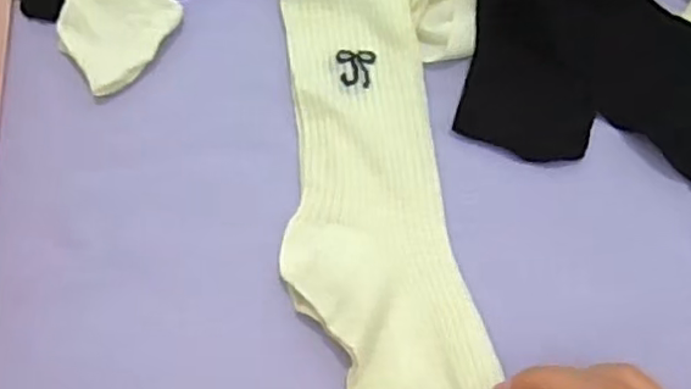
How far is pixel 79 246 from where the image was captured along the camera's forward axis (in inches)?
13.92

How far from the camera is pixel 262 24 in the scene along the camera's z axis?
1.314ft

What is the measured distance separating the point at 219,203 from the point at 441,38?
5.68 inches

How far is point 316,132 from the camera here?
0.376 metres

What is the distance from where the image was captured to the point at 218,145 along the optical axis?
37.8 centimetres

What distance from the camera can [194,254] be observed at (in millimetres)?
358

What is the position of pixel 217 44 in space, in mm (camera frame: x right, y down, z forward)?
(-67, -78, 397)

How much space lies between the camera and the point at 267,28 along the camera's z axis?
40.0cm

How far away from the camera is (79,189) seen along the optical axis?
364mm

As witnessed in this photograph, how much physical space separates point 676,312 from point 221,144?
0.800 feet

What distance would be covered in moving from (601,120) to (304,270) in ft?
0.558

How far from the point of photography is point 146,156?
0.375 meters

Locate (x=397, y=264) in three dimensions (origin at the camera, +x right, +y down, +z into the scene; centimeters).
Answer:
(2.6, 3.4, 34.1)

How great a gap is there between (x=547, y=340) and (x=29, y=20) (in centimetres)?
32.1

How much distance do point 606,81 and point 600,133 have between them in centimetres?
2.8

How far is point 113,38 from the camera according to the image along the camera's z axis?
384 mm

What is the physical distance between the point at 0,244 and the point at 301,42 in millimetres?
180

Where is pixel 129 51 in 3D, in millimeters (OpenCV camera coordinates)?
(-108, -71, 383)
